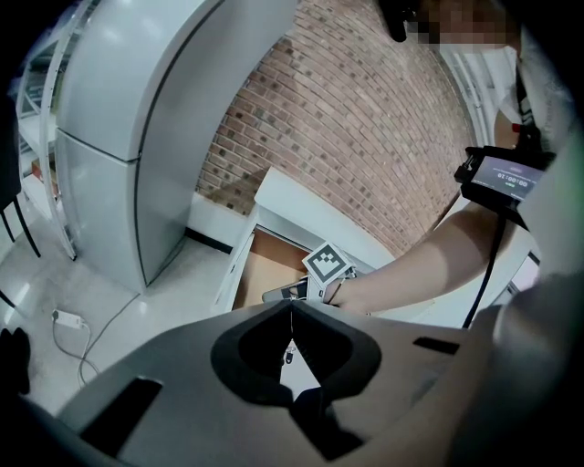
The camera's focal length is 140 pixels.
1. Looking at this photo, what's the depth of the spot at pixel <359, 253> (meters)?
about 0.46 meters
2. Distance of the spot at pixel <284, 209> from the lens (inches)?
about 13 inches
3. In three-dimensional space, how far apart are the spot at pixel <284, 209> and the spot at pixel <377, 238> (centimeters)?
about 124 centimeters
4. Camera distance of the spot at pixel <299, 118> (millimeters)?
about 651 millimeters
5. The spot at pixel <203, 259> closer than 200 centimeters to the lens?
yes
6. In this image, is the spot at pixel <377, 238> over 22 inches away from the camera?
yes
